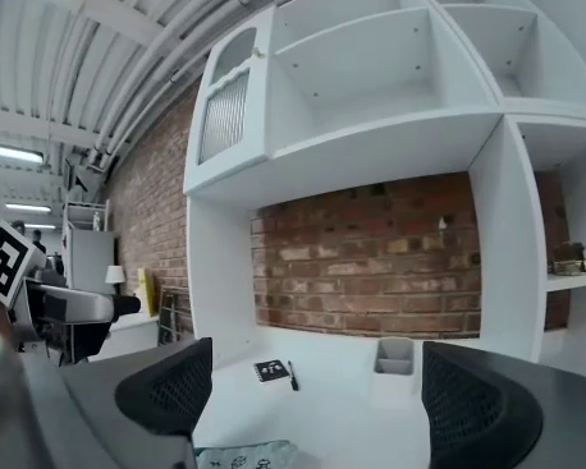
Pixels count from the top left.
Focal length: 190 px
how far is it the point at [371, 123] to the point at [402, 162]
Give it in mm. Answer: approx. 152 mm
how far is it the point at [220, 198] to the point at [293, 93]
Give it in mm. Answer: approx. 368 mm
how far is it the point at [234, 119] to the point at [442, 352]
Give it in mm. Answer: approx. 534 mm
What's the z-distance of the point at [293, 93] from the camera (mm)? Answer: approx. 485 mm
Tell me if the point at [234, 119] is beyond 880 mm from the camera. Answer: no
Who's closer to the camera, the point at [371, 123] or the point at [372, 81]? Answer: the point at [371, 123]
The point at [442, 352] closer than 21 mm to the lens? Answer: no
